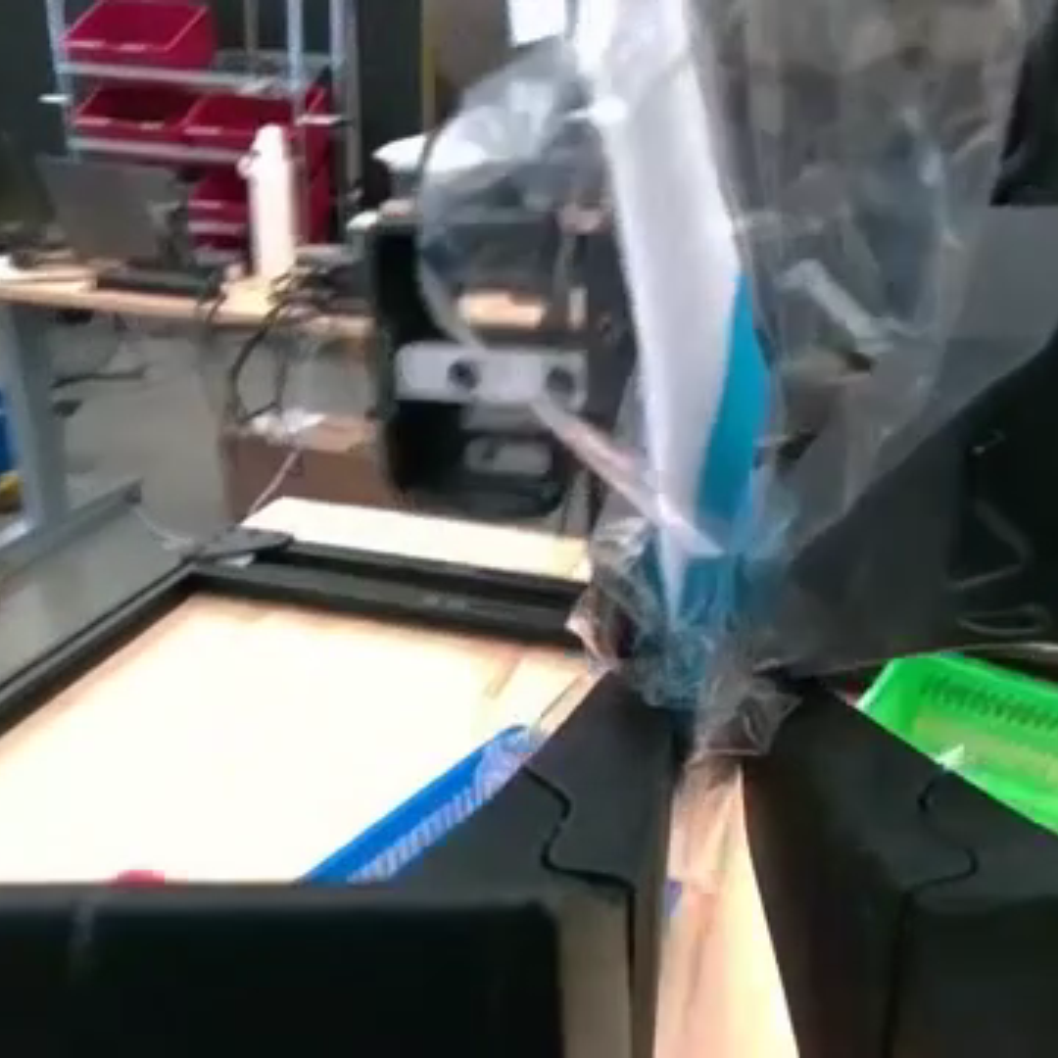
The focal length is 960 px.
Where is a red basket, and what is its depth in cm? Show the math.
Location: (130, 113)
Opposite edges: (74, 113), (186, 113)
Size in pixels = 186 − 74 = 112 px
Physical size ≈ 52.1 cm
Distance = focal length × physical size / size in pixels = 960 × 52.1 / 112 = 446.6 cm
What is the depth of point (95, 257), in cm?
219.4
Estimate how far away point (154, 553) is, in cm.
259.6
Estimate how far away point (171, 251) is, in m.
2.14
